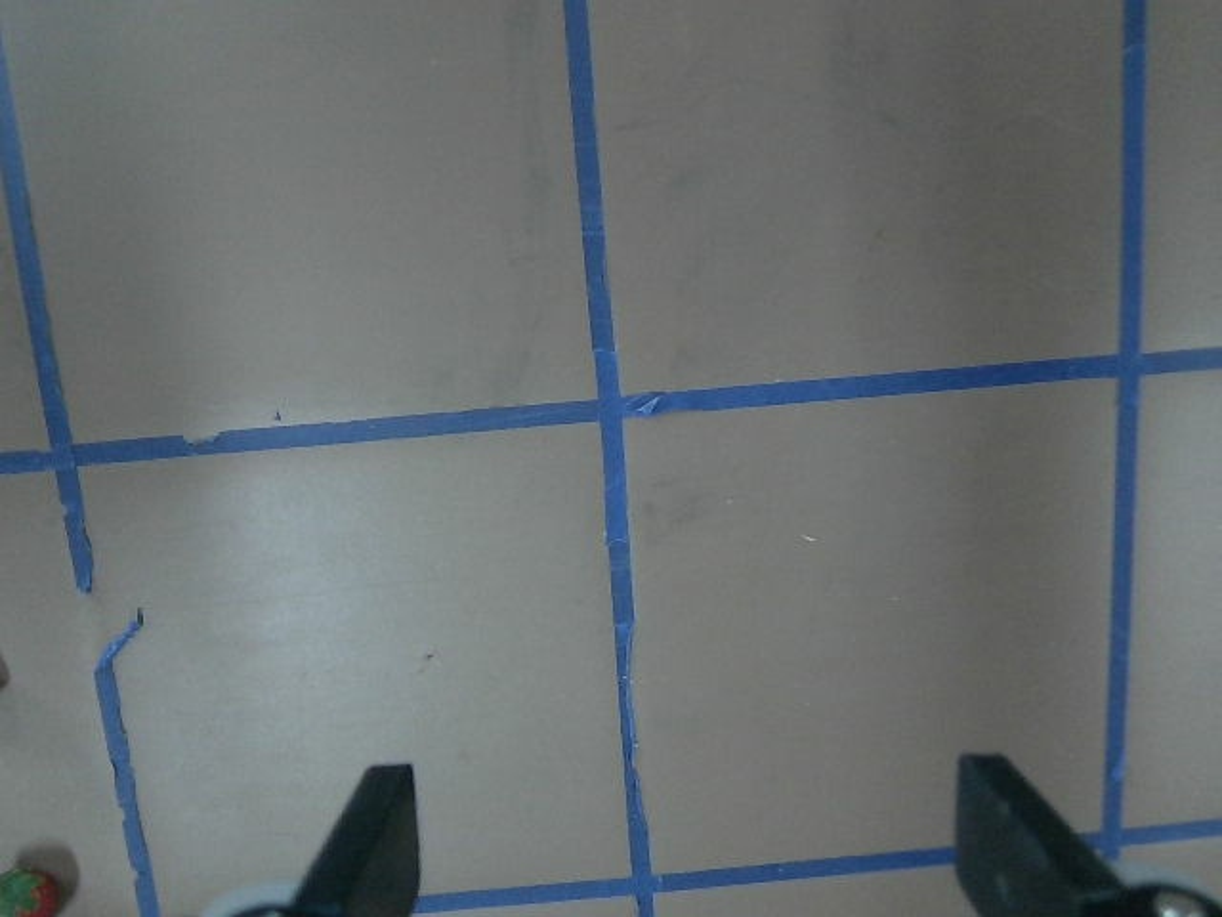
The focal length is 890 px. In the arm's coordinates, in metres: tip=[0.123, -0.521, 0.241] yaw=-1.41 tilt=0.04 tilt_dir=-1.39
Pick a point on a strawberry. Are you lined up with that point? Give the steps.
Strawberry: at (27, 889)
Spot straight below the gripper: (627, 531)
Error right in the picture ≈ -0.283 m
Error up in the picture ≈ -0.160 m
Picture right, in the arm's axes = (cos(yaw), sin(yaw)) = (cos(-1.41), sin(-1.41)) = (0.160, -0.987)
Picture up, in the arm's axes = (-sin(yaw), cos(yaw)) = (0.987, 0.160)
Move = error right · picture right + error up · picture up = -0.283 · (0.160, -0.987) + (-0.160) · (0.987, 0.160) = (-0.203, 0.254) m
Goal = tip + move = (0.123, -0.521) + (-0.203, 0.254) = (-0.080, -0.267) m
Distance to move = √((-0.203)² + 0.254²) = 0.325 m
Lined up (within 0.02 m)? 0.325 ≥ 0.02, so no
